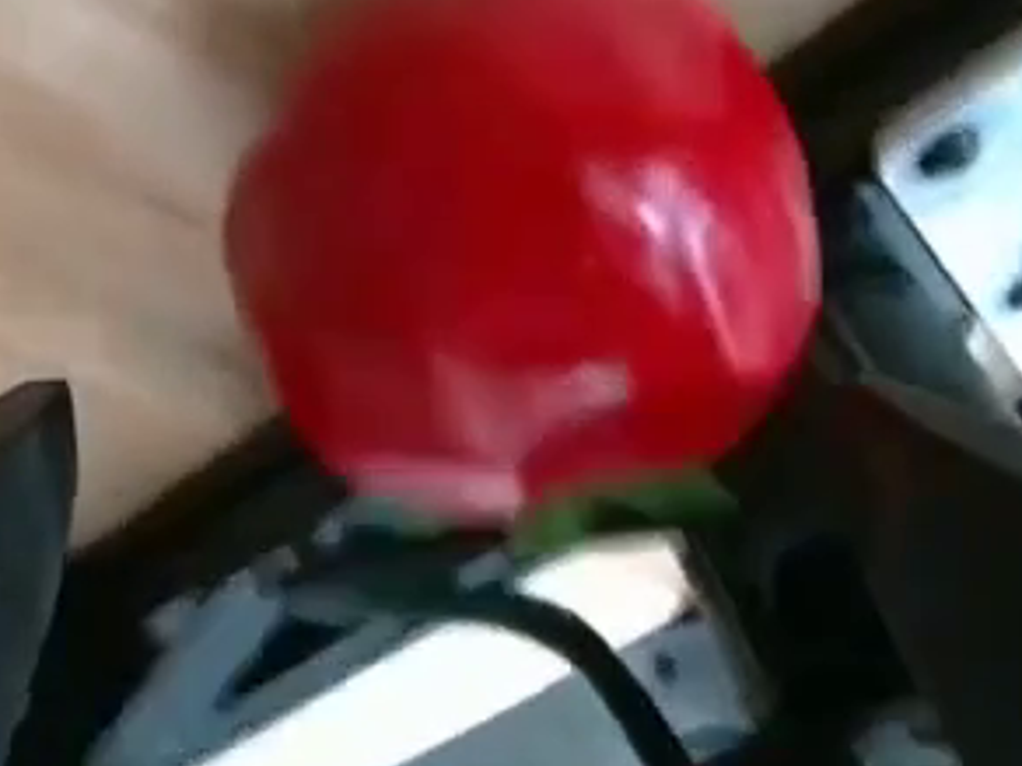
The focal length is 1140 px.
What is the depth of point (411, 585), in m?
0.214
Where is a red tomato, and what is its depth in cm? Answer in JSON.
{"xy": [523, 229], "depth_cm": 11.4}
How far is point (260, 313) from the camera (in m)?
0.132
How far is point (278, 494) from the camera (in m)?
0.209
